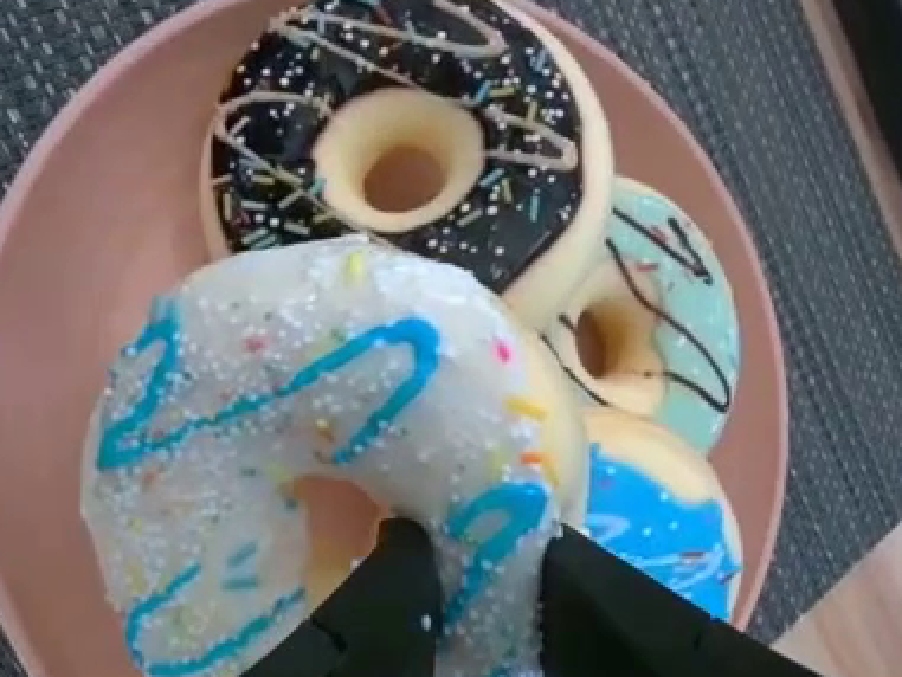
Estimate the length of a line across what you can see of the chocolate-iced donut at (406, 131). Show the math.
Actual span ~ 7.4 cm
Edges: (223, 95), (609, 181)
Span in pixels = sqrt((609 - 223)**2 + (181 - 95)**2) = 395 px
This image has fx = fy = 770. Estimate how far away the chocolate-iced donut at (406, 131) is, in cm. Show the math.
Distance = focal length * actual span / span in pixels = 770 * 7.4 / 395 = 14.4 cm
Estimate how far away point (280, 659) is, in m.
0.07
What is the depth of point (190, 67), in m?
0.15
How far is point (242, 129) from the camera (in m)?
0.14
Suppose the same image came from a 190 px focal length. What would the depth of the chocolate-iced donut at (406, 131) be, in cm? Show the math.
Distance = focal length * actual span / span in pixels = 190 * 7.4 / 395 = 3.6 cm
